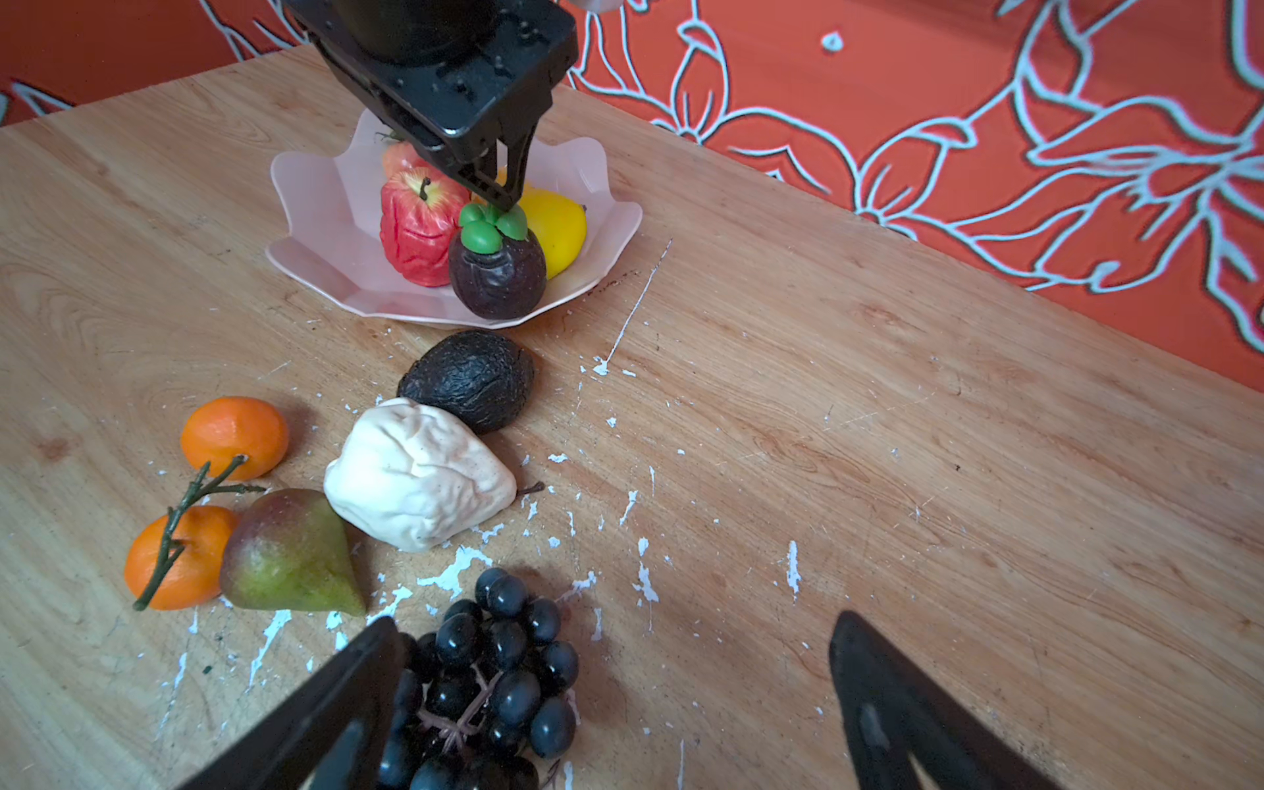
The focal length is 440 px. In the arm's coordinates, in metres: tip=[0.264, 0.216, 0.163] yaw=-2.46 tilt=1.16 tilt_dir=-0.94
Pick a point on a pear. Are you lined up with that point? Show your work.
Pear: pixel (288, 555)
Where the gripper would land if lowered straight down: (583, 716)
Offset right in the image: about -0.133 m
Offset up in the image: about 0.046 m
Image right, in the arm's axes = (cos(yaw), sin(yaw)) = (cos(-2.46), sin(-2.46)) = (-0.777, -0.630)
Image up, in the arm's axes = (-sin(yaw), cos(yaw)) = (0.630, -0.777)
Move = offset right * image right + offset up * image up = -0.133 * (-0.777, -0.630) + 0.046 * (0.630, -0.777) = (0.132, 0.048) m
New position = tip + move = (0.264, 0.216) + (0.132, 0.048) = (0.396, 0.264) m
Length of the move = sqrt(0.132^2 + 0.048^2) = 0.140 m
Lined up (within 0.02 m)? 0.140 >= 0.02, so no
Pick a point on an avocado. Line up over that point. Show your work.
Avocado: pixel (473, 381)
Where the gripper would land if lowered straight down: (583, 716)
Offset right in the image: about -0.073 m
Offset up in the image: about 0.138 m
Image right, in the arm's axes = (cos(yaw), sin(yaw)) = (cos(-2.46), sin(-2.46)) = (-0.777, -0.630)
Image up, in the arm's axes = (-sin(yaw), cos(yaw)) = (0.630, -0.777)
Move = offset right * image right + offset up * image up = -0.073 * (-0.777, -0.630) + 0.138 * (0.630, -0.777) = (0.144, -0.061) m
New position = tip + move = (0.264, 0.216) + (0.144, -0.061) = (0.408, 0.155) m
Length of the move = sqrt(0.144^2 + (-0.061)^2) = 0.156 m
Lined up already (within 0.02 m)? 0.156 >= 0.02, so no
